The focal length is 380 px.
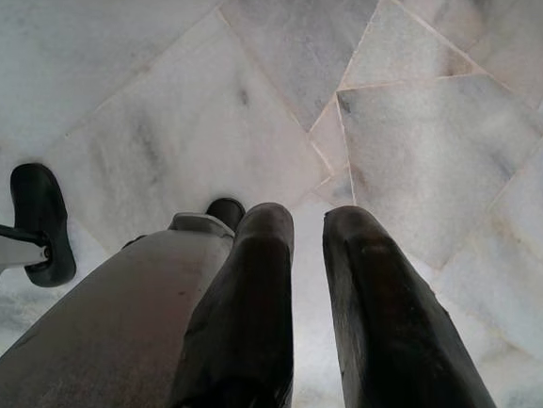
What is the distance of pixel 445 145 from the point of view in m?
0.61

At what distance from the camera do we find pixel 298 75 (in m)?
0.59

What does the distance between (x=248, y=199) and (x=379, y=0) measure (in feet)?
1.23

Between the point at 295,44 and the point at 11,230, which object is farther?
the point at 295,44

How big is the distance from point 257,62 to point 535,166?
1.614 feet

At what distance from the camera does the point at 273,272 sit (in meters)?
0.07

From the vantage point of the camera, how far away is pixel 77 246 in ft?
2.04

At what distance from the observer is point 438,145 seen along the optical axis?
0.61 m

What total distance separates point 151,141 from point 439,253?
0.51 metres

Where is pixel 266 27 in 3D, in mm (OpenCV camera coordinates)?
(-7, -273, 582)

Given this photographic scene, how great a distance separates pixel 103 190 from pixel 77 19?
261mm

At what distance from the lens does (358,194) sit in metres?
0.62

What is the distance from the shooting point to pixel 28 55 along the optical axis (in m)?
0.58

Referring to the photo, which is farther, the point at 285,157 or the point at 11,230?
the point at 285,157

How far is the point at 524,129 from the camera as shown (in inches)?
24.09

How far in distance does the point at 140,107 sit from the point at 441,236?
1.754ft

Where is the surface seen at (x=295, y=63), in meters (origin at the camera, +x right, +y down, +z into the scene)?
(0.037, -0.221, 0.589)

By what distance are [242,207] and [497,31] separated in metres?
0.50

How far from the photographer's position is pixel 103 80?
587mm

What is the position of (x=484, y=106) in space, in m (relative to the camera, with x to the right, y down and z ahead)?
(0.348, -0.159, 0.604)
